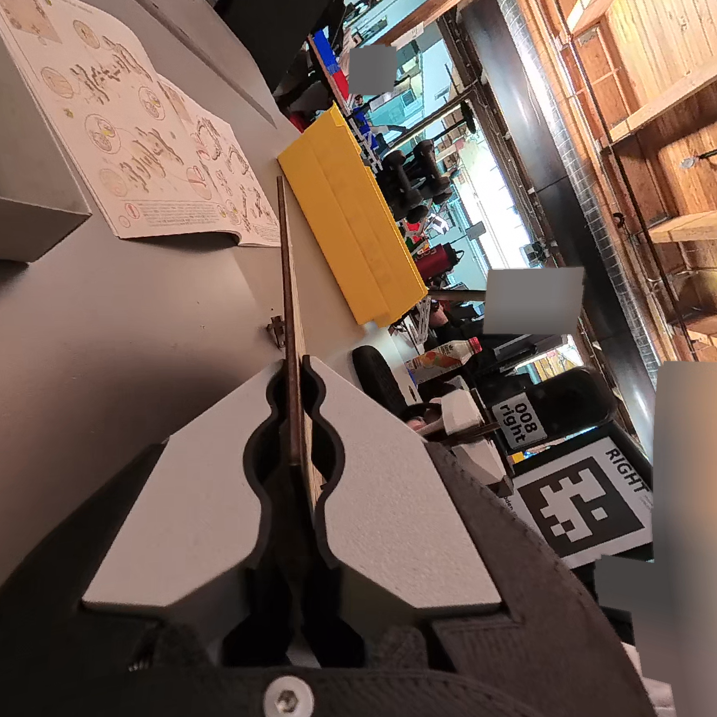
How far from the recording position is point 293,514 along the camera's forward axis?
224mm

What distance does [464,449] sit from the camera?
0.238 meters

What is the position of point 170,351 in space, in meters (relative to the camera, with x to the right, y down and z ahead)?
(-0.093, -0.004, 0.204)

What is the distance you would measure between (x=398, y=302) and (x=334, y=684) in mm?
598

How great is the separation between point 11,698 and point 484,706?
0.057 m

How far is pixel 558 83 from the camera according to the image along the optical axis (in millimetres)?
5659

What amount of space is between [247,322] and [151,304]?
3.84 inches

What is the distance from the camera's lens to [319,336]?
0.450 meters

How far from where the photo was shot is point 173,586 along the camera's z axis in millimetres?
60

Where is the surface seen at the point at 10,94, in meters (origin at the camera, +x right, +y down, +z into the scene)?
(-0.117, -0.088, 0.141)

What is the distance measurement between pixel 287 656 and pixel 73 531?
152 millimetres

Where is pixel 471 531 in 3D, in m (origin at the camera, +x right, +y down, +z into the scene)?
(0.019, 0.030, 0.076)

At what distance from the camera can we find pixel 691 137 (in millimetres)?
4951

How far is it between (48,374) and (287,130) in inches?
32.96

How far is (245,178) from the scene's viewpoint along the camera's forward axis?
0.448 m

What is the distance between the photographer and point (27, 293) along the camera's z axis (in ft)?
0.465

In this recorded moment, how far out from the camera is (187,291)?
0.245 metres
